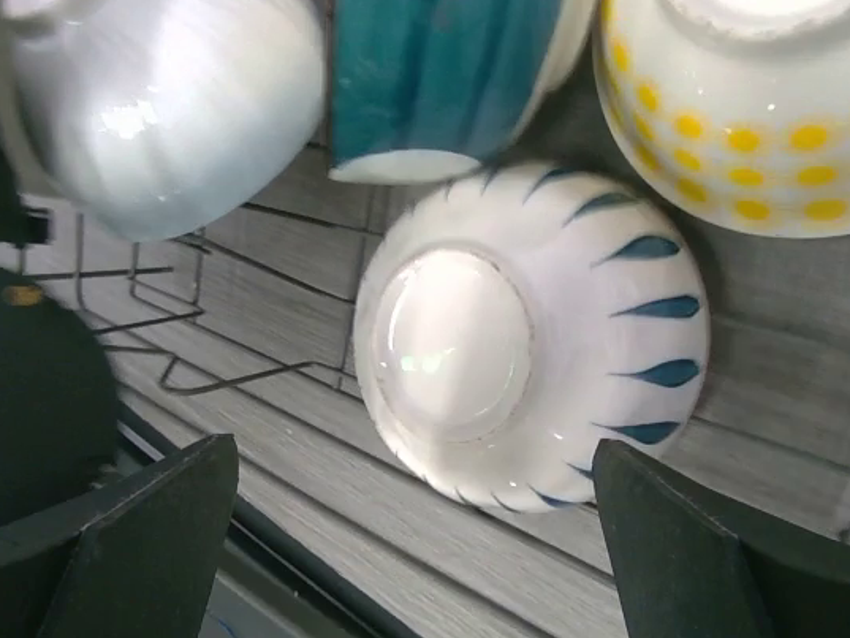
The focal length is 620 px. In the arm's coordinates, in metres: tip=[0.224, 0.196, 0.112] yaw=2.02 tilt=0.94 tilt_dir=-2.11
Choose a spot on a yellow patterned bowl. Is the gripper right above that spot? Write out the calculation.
Yellow patterned bowl: pixel (771, 113)
Going straight down, the gripper lands at: (459, 433)
Error right in the image ≈ 0.068 m
Error up in the image ≈ 0.074 m
Image right, in the arm's axes = (cos(yaw), sin(yaw)) = (cos(2.02), sin(2.02)) = (-0.434, 0.901)
Image up, in the arm's axes = (-sin(yaw), cos(yaw)) = (-0.901, -0.434)
Move = error right × image right + error up × image up = 0.068 × (-0.434, 0.901) + 0.074 × (-0.901, -0.434) = (-0.096, 0.029) m
Target = tip + move = (0.224, 0.196) + (-0.096, 0.029) = (0.128, 0.225) m
Distance to move = √((-0.096)² + 0.029²) = 0.100 m
Lined up (within 0.02 m)? 0.100 ≥ 0.02, so no
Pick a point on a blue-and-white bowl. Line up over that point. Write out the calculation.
Blue-and-white bowl: pixel (532, 320)
Going straight down, the gripper lands at: (459, 433)
Error right in the image ≈ 0.019 m
Error up in the image ≈ 0.031 m
Image right, in the arm's axes = (cos(yaw), sin(yaw)) = (cos(2.02), sin(2.02)) = (-0.434, 0.901)
Image up, in the arm's axes = (-sin(yaw), cos(yaw)) = (-0.901, -0.434)
Move = error right × image right + error up × image up = 0.019 × (-0.434, 0.901) + 0.031 × (-0.901, -0.434) = (-0.036, 0.004) m
Target = tip + move = (0.224, 0.196) + (-0.036, 0.004) = (0.188, 0.200) m
Distance to move = √((-0.036)² + 0.004²) = 0.036 m
Lined up already (within 0.02 m)? 0.036 ≥ 0.02, so no
